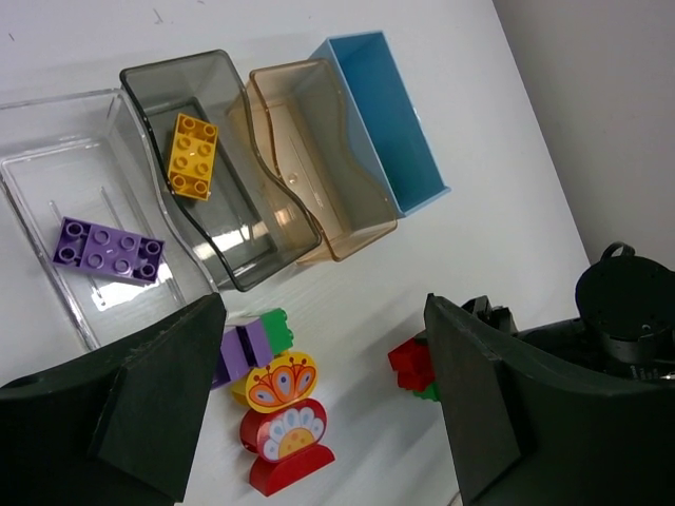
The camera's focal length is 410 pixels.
Input: Rotate the picture 90 degrees anticlockwise: which edge, bottom or top, is the yellow-orange lego at <195, 136> now closer to?
Output: Bottom.
Input: Would the right arm have the shorter reach to the yellow-orange lego at <195, 136>, if arms stood at the photo's left and right edges?
Output: No.
Input: The purple lego at <95, 248> would end up on which side, right or left, if the picture were turned through 360°?
Output: Left.
